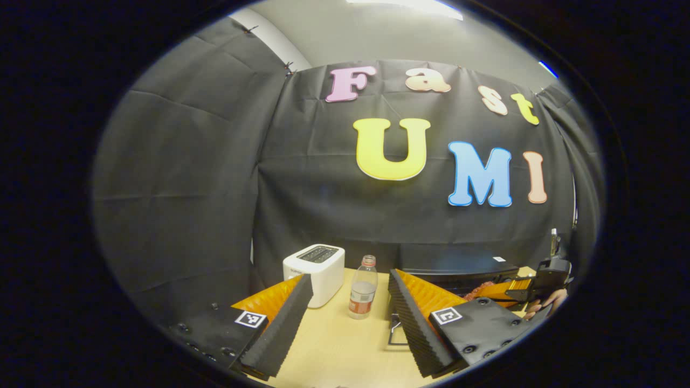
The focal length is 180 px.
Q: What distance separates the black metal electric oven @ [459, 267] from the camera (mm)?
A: 332
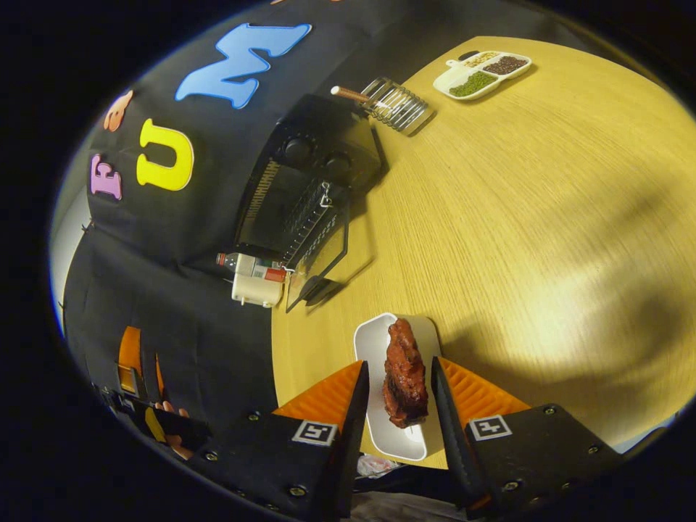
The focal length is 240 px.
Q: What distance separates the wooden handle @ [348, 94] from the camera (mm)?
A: 213
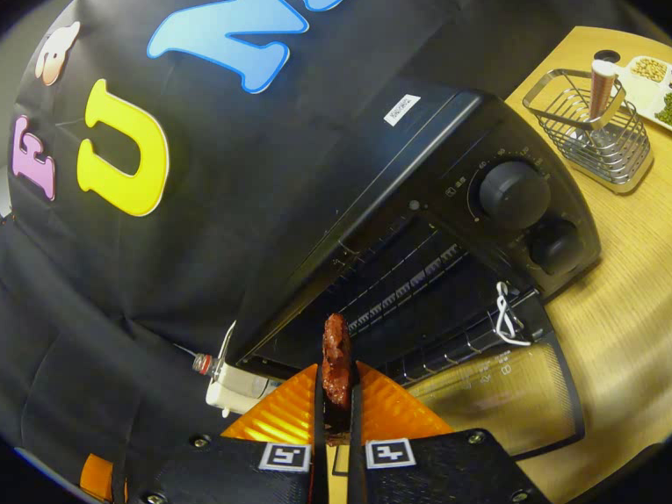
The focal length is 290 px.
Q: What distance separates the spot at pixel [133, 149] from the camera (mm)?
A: 445
